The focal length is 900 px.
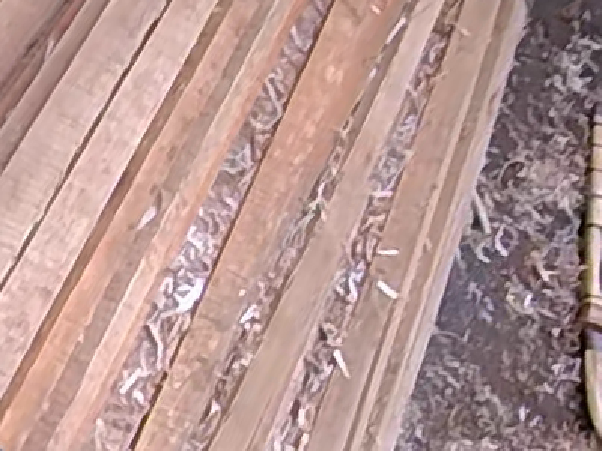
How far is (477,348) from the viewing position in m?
0.971

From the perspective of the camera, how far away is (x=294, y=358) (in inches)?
27.34

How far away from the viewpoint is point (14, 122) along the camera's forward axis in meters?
0.570

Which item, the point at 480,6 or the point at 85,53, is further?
the point at 480,6

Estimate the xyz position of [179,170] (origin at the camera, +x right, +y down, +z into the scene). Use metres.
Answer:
(-0.082, -0.037, 0.608)

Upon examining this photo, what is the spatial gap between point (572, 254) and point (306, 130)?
0.482 meters

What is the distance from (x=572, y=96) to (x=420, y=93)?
1.343 ft

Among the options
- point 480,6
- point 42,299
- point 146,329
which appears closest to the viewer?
point 42,299

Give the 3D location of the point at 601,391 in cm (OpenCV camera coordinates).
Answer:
(34.0, 18.8, 100.8)

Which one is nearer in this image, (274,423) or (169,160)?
(169,160)

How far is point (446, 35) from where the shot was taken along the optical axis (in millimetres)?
909

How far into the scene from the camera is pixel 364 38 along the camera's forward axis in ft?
2.712

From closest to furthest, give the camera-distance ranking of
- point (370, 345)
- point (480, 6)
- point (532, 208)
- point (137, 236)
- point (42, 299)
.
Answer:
point (42, 299) → point (137, 236) → point (370, 345) → point (480, 6) → point (532, 208)

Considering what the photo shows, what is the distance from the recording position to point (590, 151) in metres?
1.161

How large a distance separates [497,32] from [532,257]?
0.878 ft

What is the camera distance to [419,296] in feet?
2.786

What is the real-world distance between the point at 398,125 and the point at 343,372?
0.809 ft

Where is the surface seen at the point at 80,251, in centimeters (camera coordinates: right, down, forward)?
(-12.9, 1.5, 52.4)

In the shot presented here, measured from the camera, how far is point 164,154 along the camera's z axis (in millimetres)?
595

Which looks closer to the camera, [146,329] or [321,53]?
[146,329]

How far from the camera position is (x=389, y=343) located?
77.1cm

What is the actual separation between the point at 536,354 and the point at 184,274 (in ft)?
1.658

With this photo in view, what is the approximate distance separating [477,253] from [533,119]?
0.231 metres
